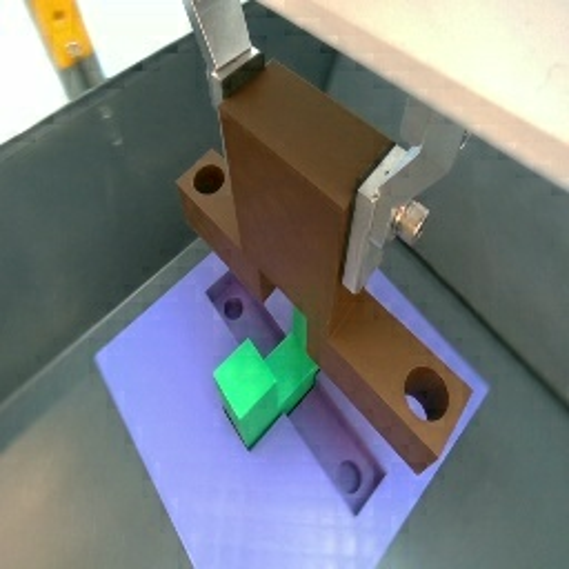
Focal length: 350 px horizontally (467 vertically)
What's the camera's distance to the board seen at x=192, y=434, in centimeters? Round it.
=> ~26 cm
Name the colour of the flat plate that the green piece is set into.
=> Purple
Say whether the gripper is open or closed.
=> Closed around an object
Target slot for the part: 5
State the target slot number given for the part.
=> The target slot for the part is 5.
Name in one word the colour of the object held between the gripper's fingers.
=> Brown
